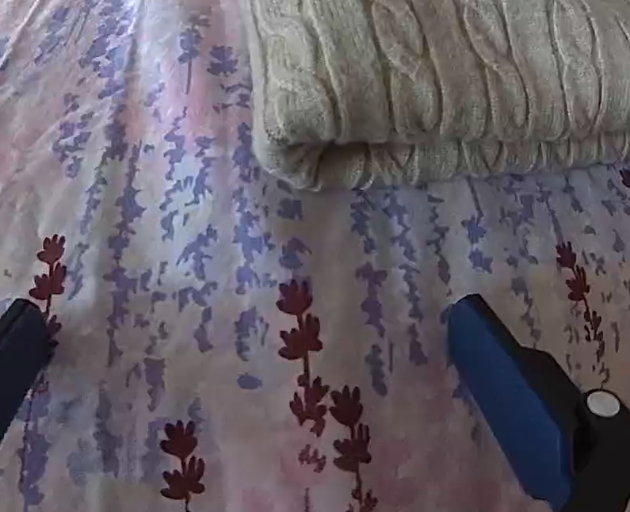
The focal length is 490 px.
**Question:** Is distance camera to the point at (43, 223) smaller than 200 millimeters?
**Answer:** Yep

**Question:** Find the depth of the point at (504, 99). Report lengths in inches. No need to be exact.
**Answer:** 5 inches

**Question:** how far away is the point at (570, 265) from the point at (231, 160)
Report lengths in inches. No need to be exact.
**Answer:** 4 inches

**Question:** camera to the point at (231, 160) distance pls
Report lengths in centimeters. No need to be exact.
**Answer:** 13 centimeters

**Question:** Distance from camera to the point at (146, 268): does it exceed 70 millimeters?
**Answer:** Yep

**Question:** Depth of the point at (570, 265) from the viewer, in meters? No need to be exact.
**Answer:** 0.14 meters

